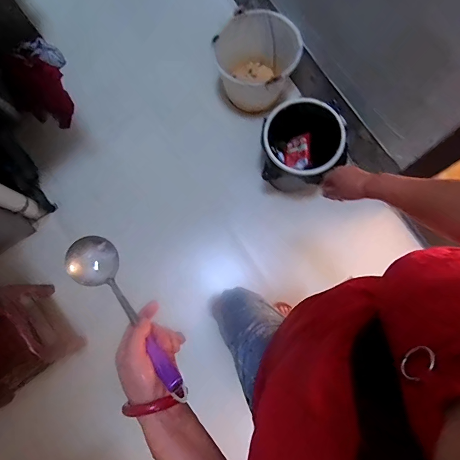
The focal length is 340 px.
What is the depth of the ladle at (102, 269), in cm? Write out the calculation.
Edge pixels: (65, 253), (186, 394)
Actual span ≈ 23.5 cm
Span in the image = √((186 − 65)² + (394 − 253)²) = 186 px
Distance = focal length × actual span ÷ span in the image = 340 × 23.5 ÷ 186 = 43.0 cm
